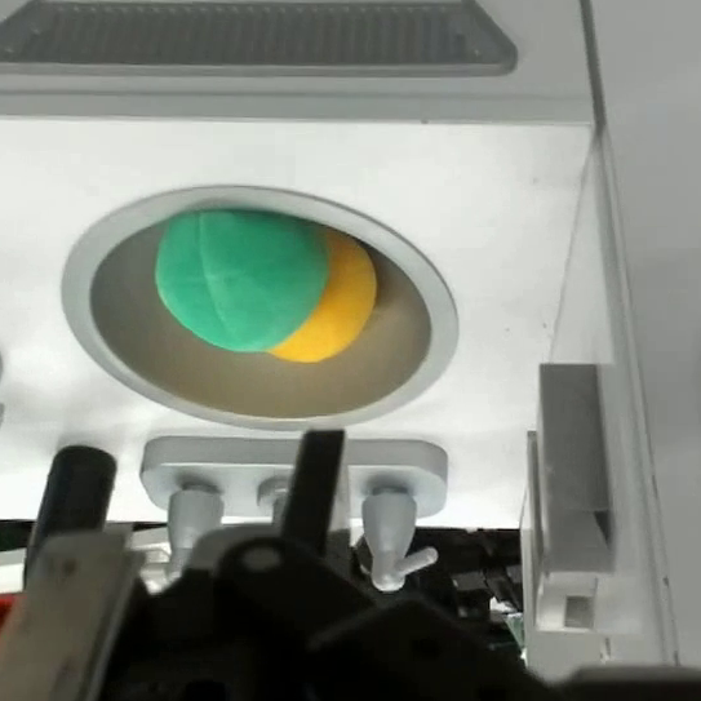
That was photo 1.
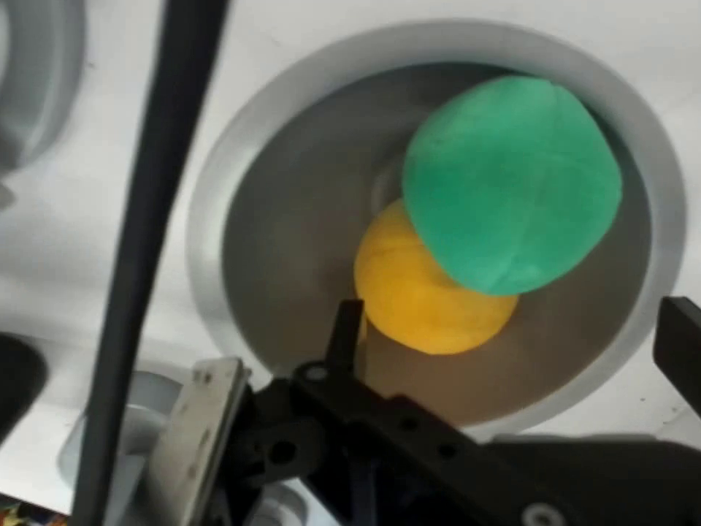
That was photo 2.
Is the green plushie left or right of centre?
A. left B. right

B

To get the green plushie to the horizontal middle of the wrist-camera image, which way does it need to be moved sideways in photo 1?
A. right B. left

A

